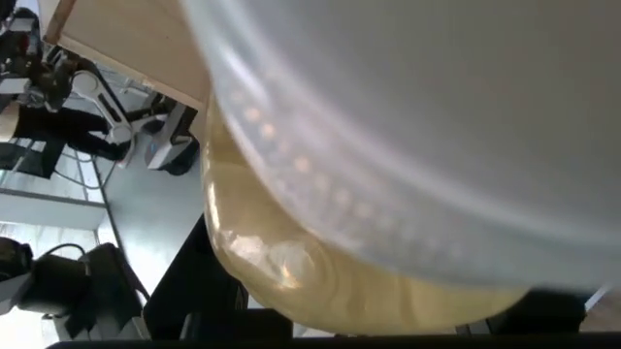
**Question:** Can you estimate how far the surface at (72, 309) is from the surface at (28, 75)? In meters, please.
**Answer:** Approximately 1.405m

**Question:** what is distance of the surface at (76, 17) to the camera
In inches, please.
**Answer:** Approximately 19.7in

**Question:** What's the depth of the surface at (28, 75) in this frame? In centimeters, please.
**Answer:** Approximately 132.5cm

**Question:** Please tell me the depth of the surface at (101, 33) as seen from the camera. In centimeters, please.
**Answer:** Approximately 52.4cm

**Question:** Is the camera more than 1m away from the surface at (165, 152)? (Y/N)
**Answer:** Y

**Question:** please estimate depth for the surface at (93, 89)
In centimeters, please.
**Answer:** Approximately 166.8cm

